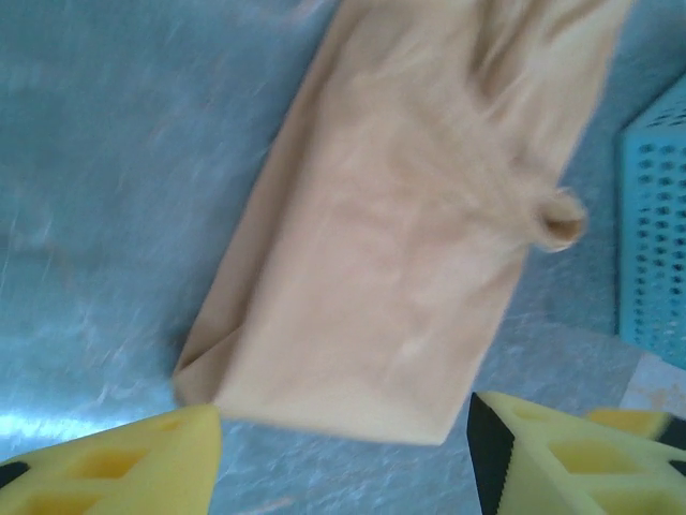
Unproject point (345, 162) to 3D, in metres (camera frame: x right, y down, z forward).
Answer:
(0.003, -0.042, 0.183)

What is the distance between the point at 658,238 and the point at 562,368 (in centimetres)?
15.6

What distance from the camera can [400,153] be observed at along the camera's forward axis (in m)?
0.207

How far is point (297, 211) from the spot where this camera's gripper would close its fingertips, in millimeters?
92

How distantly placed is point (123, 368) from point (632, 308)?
50.8cm

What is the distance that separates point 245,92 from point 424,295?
146 mm

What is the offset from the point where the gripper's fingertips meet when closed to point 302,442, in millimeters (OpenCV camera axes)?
(-21, 71, 147)

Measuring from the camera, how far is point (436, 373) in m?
0.267

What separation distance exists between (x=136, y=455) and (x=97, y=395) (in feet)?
0.386

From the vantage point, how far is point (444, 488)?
350mm

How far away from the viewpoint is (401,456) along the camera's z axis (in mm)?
302

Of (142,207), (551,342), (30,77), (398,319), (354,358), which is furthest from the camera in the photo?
(551,342)

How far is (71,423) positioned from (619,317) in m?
0.538

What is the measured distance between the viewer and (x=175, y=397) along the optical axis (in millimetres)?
187

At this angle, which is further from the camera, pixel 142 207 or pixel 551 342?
pixel 551 342

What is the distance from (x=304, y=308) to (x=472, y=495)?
31.5cm

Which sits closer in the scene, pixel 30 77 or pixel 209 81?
pixel 30 77

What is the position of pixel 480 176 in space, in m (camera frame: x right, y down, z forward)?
(0.078, -0.045, 0.229)

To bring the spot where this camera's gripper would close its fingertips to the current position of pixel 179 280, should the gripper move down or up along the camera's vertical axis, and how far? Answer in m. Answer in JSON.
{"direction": "up", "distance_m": 0.026}

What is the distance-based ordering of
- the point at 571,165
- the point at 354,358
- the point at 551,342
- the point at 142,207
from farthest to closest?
the point at 551,342
the point at 571,165
the point at 354,358
the point at 142,207

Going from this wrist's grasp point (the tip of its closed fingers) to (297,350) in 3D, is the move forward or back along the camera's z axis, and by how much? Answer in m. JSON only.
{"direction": "forward", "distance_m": 0.086}

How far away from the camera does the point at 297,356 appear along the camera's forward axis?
0.590 feet

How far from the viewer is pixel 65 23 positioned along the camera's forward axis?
13.3 centimetres

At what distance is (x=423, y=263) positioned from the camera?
0.786 feet

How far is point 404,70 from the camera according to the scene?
8.10 inches

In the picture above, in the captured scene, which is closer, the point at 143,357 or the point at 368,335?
the point at 143,357

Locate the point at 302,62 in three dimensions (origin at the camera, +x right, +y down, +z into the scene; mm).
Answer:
(-15, -86, 184)
